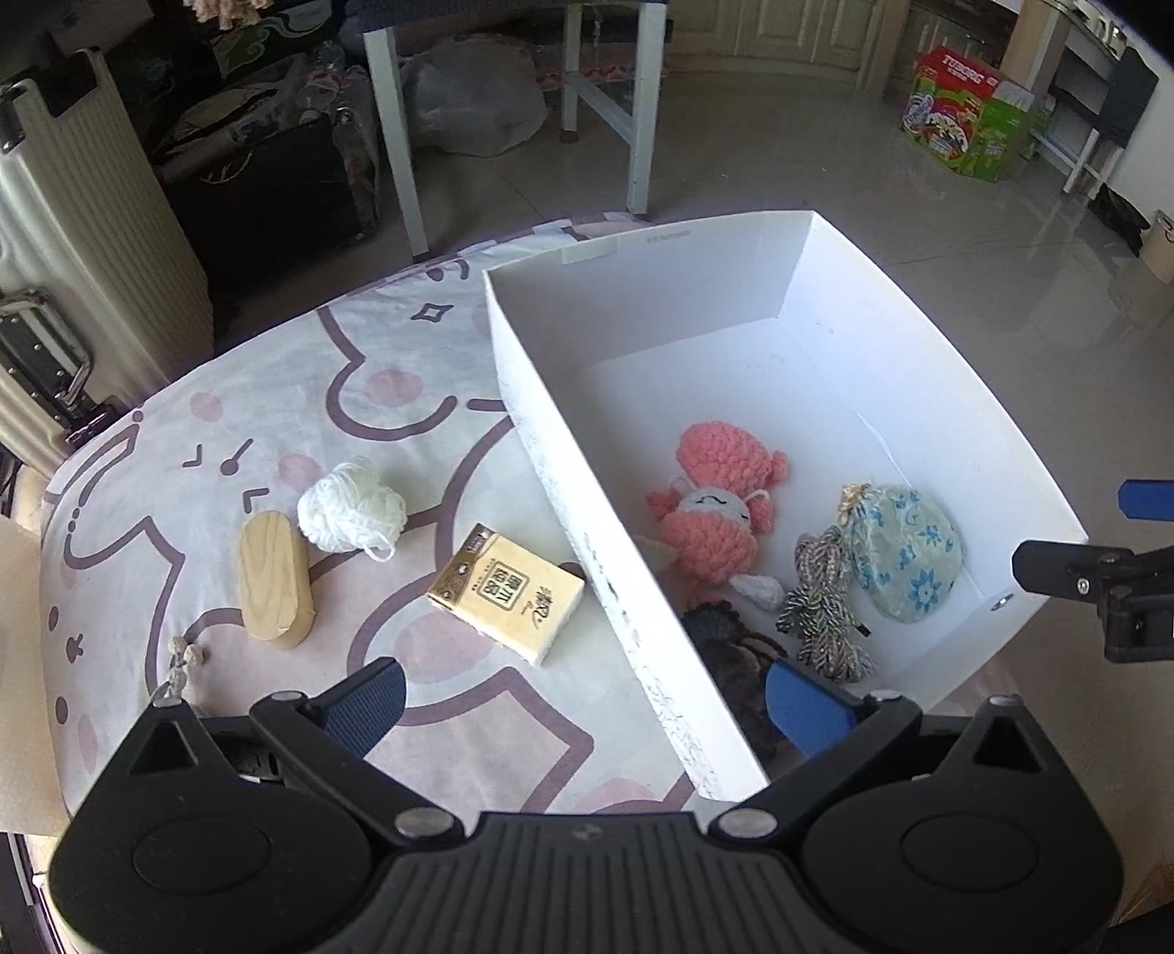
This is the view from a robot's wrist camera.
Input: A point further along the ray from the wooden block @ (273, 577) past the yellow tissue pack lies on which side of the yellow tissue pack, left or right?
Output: right
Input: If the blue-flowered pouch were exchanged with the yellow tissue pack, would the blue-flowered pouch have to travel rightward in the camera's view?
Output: no
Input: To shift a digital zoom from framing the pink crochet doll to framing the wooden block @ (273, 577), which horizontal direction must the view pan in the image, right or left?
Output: left
